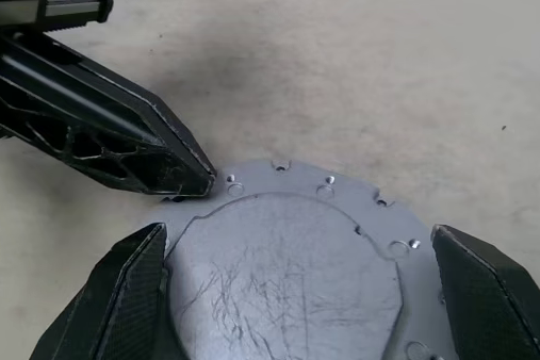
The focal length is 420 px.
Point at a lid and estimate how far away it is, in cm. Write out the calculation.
Position in the image: (285, 289)
Edge pixels: (166, 296), (440, 296)
Size in pixels = 440 − 166 = 274 px
True size ≈ 6.3 cm
Distance from the camera = focal length × true size / size in pixels = 420 × 6.3 / 274 = 9.7 cm
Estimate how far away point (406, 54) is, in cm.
20.2
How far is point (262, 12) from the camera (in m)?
0.23
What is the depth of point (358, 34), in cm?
21.4
